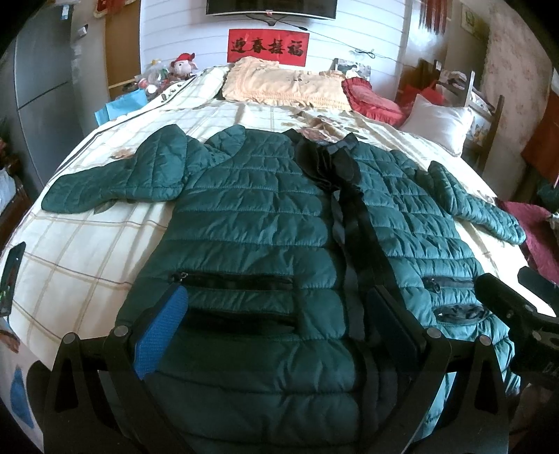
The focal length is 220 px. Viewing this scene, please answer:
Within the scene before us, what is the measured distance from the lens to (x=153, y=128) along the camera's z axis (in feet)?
1.754

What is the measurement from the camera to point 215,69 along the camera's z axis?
90.3 centimetres

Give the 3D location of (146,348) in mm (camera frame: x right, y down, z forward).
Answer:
(-49, 46, 62)

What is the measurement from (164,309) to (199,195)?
210 millimetres

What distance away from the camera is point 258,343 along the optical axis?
0.140 m

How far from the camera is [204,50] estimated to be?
3.135 feet

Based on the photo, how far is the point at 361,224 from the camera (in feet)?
0.809

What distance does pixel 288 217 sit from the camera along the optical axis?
24.4 cm

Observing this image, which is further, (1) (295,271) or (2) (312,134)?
(2) (312,134)

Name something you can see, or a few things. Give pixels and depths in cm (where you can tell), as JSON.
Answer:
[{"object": "white pillow", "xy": [440, 122], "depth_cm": 72.7}, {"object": "beige pillow", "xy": [286, 83], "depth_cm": 90.8}, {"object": "bed", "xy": [87, 244]}, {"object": "dark green quilted jacket", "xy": [265, 216], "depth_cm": 24.4}, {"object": "zip pocket", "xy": [230, 279], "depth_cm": 18.6}, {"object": "red cushion", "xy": [374, 97], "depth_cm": 91.4}]

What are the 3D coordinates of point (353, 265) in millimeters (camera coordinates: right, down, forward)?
(76, 37, 202)

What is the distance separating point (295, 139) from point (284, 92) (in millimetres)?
690

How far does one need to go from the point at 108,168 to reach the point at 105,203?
89 mm

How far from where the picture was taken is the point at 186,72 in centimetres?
95.2

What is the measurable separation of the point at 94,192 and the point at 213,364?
1.094 feet

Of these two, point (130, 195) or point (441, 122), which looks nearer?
point (130, 195)

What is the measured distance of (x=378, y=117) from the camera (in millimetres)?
894

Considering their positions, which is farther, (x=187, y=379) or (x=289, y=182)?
(x=289, y=182)
